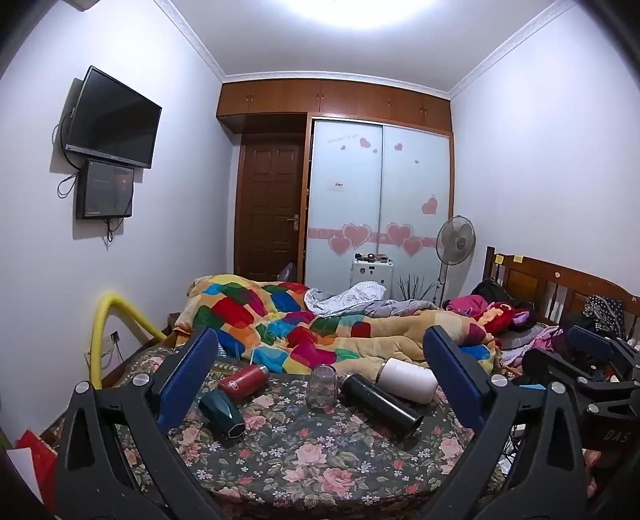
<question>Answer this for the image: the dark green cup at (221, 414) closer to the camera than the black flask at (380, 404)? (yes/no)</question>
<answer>yes</answer>
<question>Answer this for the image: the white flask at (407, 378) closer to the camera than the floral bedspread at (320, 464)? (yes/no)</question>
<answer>no</answer>
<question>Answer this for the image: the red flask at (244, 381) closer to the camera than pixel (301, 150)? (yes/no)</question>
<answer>yes</answer>
